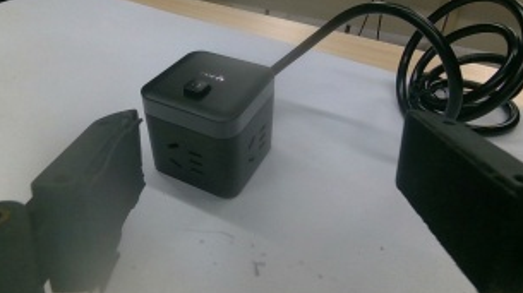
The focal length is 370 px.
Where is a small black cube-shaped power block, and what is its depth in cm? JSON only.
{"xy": [210, 96], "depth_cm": 19.2}
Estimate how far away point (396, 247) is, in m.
0.184
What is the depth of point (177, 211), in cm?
20.4
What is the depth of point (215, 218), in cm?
20.0
